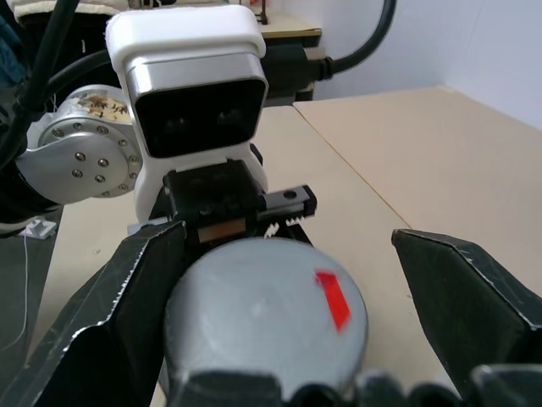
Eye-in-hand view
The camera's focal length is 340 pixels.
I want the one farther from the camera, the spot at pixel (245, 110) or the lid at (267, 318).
spot at pixel (245, 110)

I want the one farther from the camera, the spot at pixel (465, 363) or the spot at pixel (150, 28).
spot at pixel (150, 28)

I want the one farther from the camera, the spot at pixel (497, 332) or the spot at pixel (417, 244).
spot at pixel (417, 244)

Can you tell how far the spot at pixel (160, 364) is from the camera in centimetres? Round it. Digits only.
7

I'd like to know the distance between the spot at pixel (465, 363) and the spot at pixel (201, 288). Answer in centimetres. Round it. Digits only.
6

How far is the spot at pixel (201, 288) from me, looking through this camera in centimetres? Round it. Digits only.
8

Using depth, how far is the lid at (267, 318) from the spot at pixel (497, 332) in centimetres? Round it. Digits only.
4

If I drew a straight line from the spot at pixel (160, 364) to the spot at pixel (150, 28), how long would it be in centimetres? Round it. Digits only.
9

